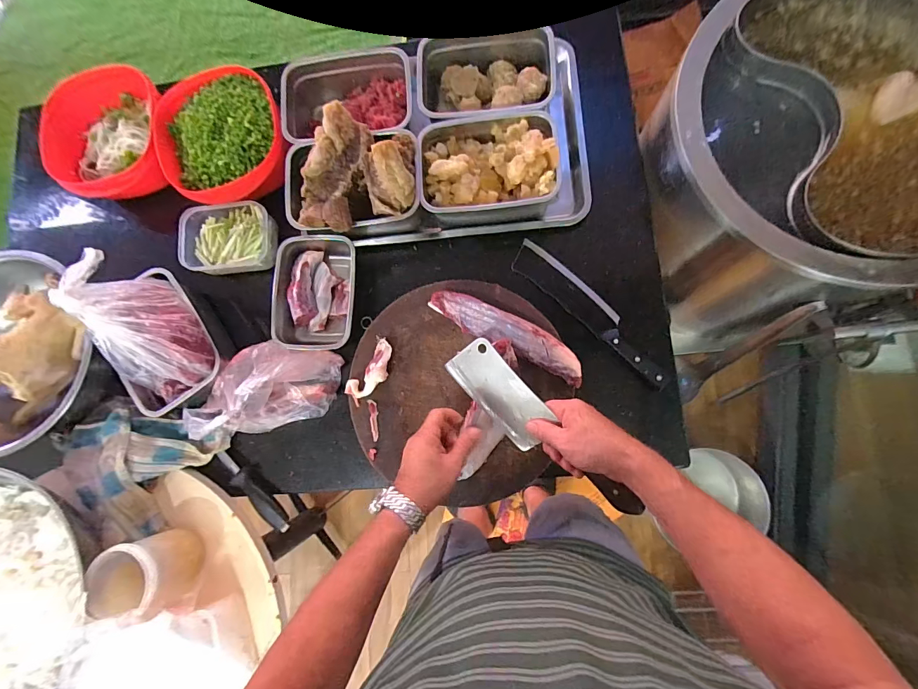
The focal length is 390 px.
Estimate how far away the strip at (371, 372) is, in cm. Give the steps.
Opposite edges: (391, 346), (352, 399)
True size ≈ 10.0 cm
Size in the image = sqrt((391 - 352)^2 + (399 - 346)^2) = 66 px
Distance from the camera = focal length * true size / size in the image = 390 * 10.0 / 66 = 59.1 cm
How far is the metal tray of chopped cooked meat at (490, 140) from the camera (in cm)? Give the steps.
Opposite edges: (418, 168), (563, 168)
True size ≈ 22.2 cm
Size in the image = 563 - 418 = 145 px
Distance from the camera = focal length * true size / size in the image = 390 * 22.2 / 145 = 59.7 cm
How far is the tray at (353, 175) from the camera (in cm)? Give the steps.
Opposite edges: (341, 100), (341, 233)
True size ≈ 19.8 cm
Size in the image = 233 - 100 = 133 px
Distance from the camera = focal length * true size / size in the image = 390 * 19.8 / 133 = 58.1 cm
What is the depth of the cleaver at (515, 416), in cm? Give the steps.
Opposite edges: (468, 344), (628, 514)
True size ≈ 30.0 cm
Size in the image = sqrt((628 - 468)^2 + (514 - 344)^2) = 233 px
Distance from the camera = focal length * true size / size in the image = 390 * 30.0 / 233 = 50.2 cm
